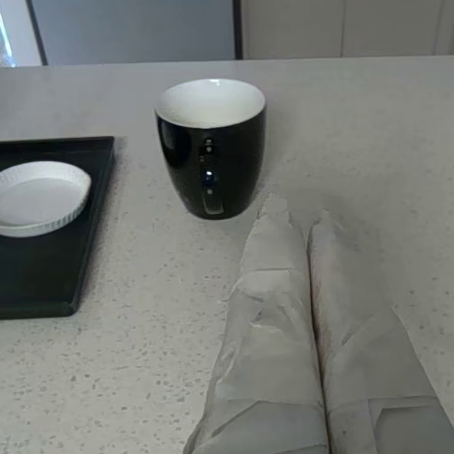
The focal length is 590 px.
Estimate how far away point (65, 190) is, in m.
0.53
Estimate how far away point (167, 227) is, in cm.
49.5
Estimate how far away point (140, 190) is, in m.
0.54
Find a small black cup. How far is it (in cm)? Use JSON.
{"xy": [209, 109], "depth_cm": 50.3}
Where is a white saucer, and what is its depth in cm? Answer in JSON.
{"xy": [28, 202], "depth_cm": 51.8}
